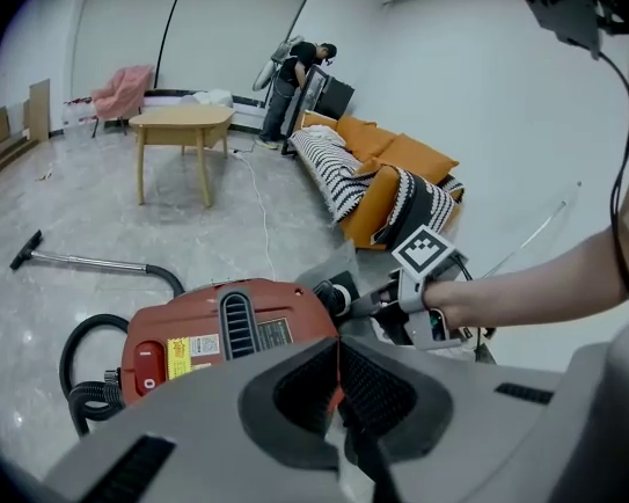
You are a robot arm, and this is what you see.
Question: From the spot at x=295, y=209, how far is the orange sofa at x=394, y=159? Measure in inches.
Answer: About 30.3 inches.

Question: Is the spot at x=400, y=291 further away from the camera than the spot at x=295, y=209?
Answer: Nope.

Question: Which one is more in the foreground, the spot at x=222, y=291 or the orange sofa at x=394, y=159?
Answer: The spot at x=222, y=291.

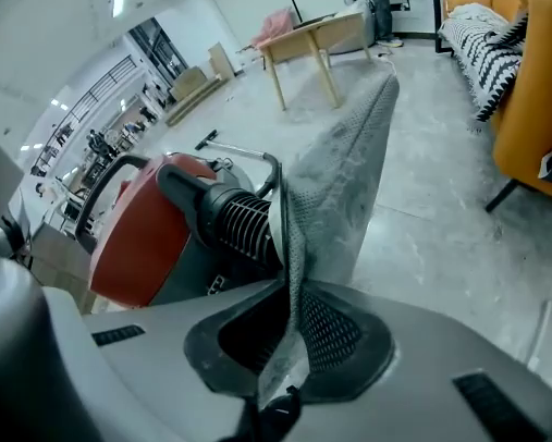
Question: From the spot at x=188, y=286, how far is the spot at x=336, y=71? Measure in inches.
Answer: About 68.8 inches.

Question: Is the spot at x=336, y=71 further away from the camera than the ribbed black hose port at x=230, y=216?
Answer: Yep.

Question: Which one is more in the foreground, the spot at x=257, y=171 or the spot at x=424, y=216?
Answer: The spot at x=424, y=216.

